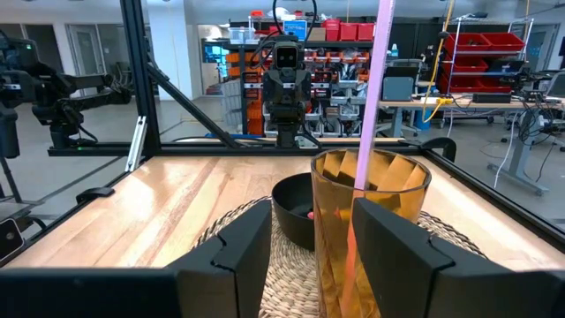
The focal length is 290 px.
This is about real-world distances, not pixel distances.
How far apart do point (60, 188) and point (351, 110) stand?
2654 millimetres

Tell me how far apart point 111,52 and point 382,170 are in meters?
5.940

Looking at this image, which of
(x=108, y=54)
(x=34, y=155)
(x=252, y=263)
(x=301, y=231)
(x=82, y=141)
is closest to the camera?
(x=252, y=263)

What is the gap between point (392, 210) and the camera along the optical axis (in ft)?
0.582

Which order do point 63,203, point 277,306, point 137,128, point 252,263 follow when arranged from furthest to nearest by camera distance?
1. point 63,203
2. point 137,128
3. point 277,306
4. point 252,263

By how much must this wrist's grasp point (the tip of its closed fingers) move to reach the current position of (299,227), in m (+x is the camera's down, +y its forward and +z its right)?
(0.064, 0.241, 0.009)

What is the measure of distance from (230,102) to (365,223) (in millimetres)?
2877

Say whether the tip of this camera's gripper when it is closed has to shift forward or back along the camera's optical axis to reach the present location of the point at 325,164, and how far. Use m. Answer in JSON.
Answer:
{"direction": "forward", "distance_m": 0.131}

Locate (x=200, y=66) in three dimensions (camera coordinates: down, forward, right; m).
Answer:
(-1.746, 5.279, -1.546)

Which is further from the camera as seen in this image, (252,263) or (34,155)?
(34,155)

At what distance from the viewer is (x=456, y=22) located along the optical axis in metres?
4.348

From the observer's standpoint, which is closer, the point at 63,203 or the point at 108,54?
the point at 63,203

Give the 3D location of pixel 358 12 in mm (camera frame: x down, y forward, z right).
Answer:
(-2375, 4549, 1204)

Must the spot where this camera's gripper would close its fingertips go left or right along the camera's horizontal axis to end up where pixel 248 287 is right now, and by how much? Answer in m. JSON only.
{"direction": "left", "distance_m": 0.019}

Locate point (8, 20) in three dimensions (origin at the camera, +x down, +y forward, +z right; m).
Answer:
(-2.176, 4.412, -4.291)

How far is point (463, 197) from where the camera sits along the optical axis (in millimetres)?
527

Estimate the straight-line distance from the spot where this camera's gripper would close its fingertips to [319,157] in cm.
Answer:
12.7

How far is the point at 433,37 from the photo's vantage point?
14.338 ft

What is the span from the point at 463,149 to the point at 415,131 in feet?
2.007

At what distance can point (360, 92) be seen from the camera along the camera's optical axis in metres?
2.262

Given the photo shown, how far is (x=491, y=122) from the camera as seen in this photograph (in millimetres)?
4740

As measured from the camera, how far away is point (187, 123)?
4557 millimetres

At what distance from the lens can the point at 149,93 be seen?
0.710m

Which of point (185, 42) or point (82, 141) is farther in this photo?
point (185, 42)

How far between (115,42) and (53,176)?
3122 millimetres

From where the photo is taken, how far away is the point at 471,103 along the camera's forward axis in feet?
7.431

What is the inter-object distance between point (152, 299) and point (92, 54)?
6.170 m
